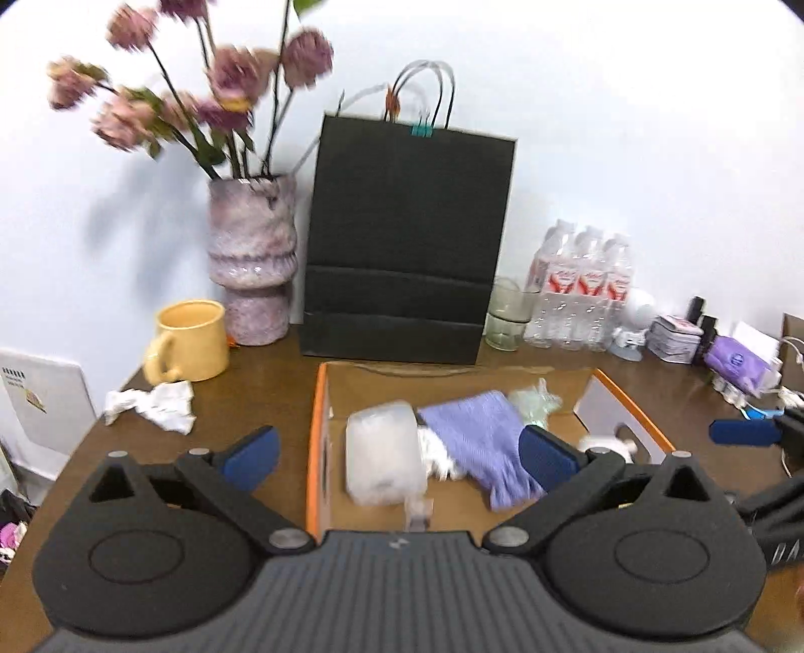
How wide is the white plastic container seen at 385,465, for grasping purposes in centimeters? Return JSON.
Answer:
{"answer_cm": 6.5}
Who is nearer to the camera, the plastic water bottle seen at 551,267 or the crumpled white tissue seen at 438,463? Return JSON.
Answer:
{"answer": "crumpled white tissue"}
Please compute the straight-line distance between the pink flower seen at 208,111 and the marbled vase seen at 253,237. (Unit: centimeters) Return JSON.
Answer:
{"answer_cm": 18.1}
